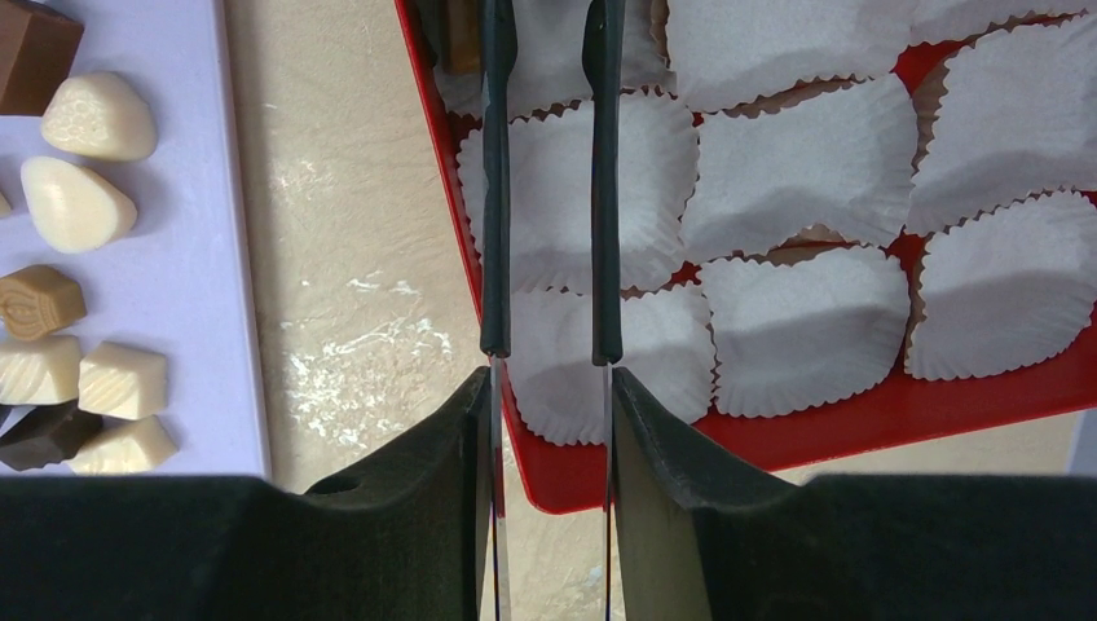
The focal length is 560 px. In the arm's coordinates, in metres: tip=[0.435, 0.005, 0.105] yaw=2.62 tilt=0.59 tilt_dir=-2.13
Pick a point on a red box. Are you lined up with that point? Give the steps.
Red box: pixel (912, 410)
Spot straight below the gripper: (549, 292)
Error right in the picture ~ 0.140 m
Error up in the picture ~ -0.038 m
Picture right, in the arm's axes = (cos(yaw), sin(yaw)) = (cos(2.62), sin(2.62)) = (-0.867, 0.498)
Picture up, in the arm's axes = (-sin(yaw), cos(yaw)) = (-0.498, -0.867)
Move = error right * picture right + error up * picture up = 0.140 * (-0.867, 0.498) + (-0.038) * (-0.498, -0.867) = (-0.102, 0.103) m
New position = tip + move = (0.435, 0.005) + (-0.102, 0.103) = (0.333, 0.108) m
Length of the move = sqrt((-0.102)**2 + 0.103**2) = 0.145 m
Lined up (within 0.02 m)? 0.145 >= 0.02, so no
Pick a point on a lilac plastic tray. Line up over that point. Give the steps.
Lilac plastic tray: pixel (166, 283)
Spot straight below the gripper: (549, 292)
Error right in the picture ~ -0.154 m
Error up in the picture ~ 0.006 m
Picture right, in the arm's axes = (cos(yaw), sin(yaw)) = (cos(2.62), sin(2.62)) = (-0.867, 0.498)
Picture up, in the arm's axes = (-sin(yaw), cos(yaw)) = (-0.498, -0.867)
Move = error right * picture right + error up * picture up = -0.154 * (-0.867, 0.498) + 0.006 * (-0.498, -0.867) = (0.131, -0.082) m
New position = tip + move = (0.435, 0.005) + (0.131, -0.082) = (0.566, -0.077) m
Length of the move = sqrt(0.131**2 + (-0.082)**2) = 0.155 m
Lined up before moving (within 0.02 m)? 0.155 >= 0.02, so no
